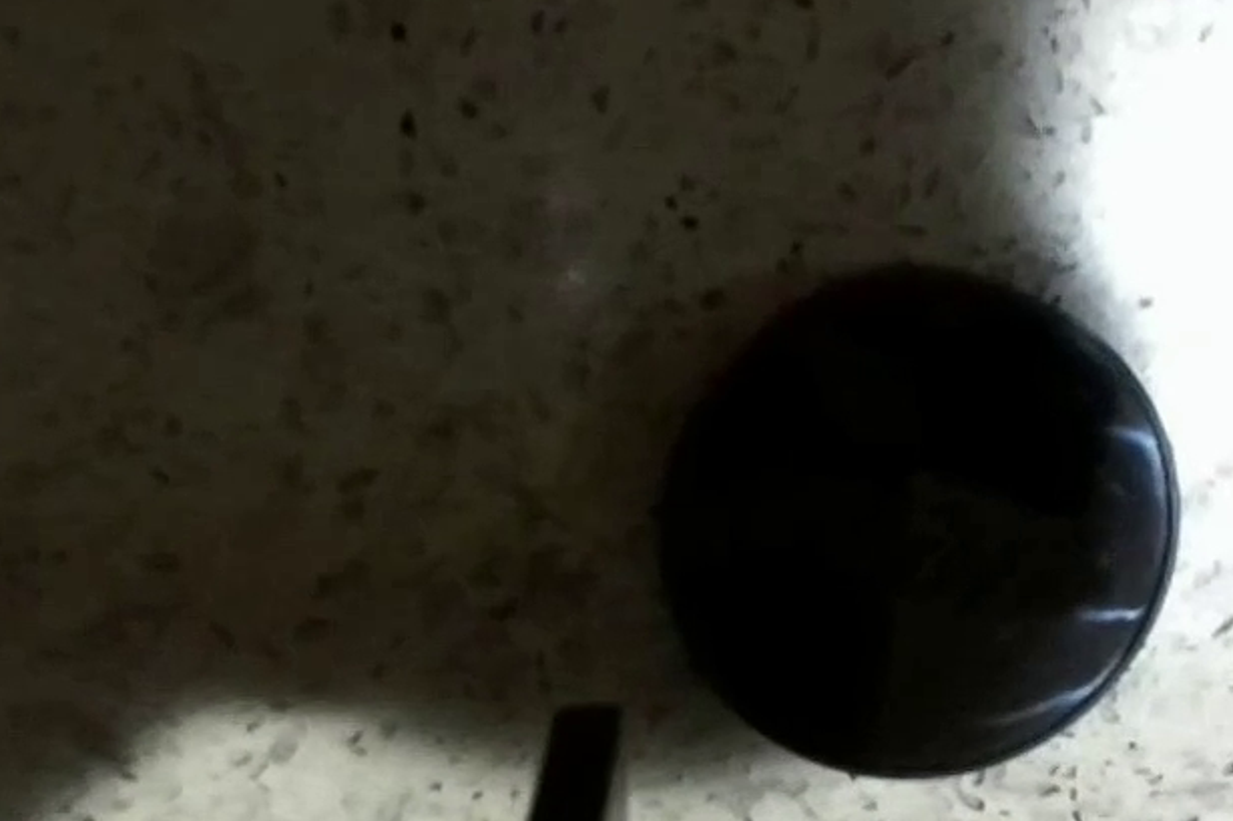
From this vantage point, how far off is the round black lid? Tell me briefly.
The round black lid has a depth from the camera of 213 millimetres.
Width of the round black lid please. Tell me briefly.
In reality, the round black lid is 75 millimetres wide.
